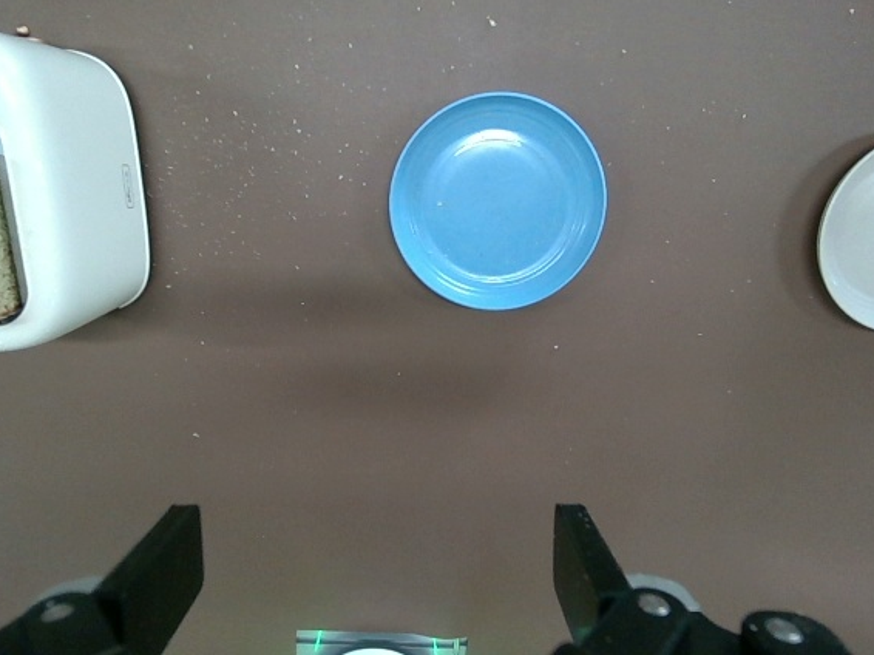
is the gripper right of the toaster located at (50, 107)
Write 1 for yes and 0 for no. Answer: 1
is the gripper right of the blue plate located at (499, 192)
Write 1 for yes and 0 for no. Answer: 0
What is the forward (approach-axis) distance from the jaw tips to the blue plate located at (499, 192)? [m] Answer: 0.406 m
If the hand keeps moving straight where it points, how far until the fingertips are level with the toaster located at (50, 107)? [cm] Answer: 26.1 cm
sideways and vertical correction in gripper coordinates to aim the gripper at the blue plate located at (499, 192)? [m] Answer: right by 0.085 m; up by 0.119 m
